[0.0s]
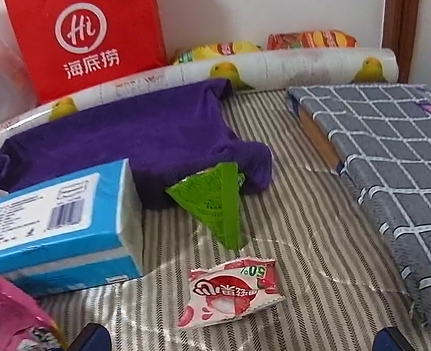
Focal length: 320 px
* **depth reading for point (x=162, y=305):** 21.0 cm
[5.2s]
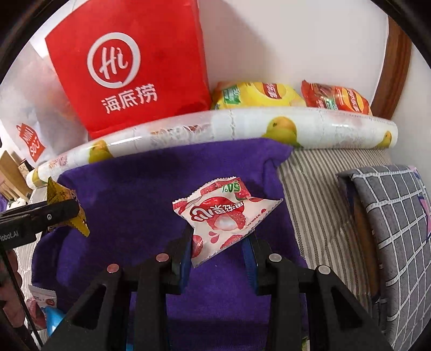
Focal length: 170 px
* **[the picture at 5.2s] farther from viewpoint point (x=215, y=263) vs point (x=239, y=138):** Point (x=239, y=138)
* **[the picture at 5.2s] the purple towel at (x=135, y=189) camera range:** 19.6 cm
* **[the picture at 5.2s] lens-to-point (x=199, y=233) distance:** 9.9 cm
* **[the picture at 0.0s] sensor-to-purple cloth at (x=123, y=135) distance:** 42.0 cm
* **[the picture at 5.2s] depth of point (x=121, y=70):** 14.8 cm
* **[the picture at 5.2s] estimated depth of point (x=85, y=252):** 14.4 cm
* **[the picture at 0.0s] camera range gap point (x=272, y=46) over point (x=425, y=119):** 21.9 cm
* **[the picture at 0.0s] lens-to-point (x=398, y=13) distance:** 51.9 cm
